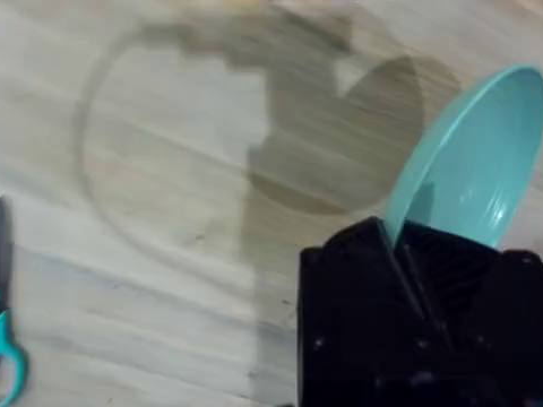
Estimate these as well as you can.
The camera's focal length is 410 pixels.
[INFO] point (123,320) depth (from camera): 41 centimeters
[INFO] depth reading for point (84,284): 40 centimeters
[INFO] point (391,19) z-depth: 36 centimeters
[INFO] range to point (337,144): 38 centimeters
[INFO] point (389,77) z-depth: 37 centimeters
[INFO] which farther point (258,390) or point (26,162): point (258,390)
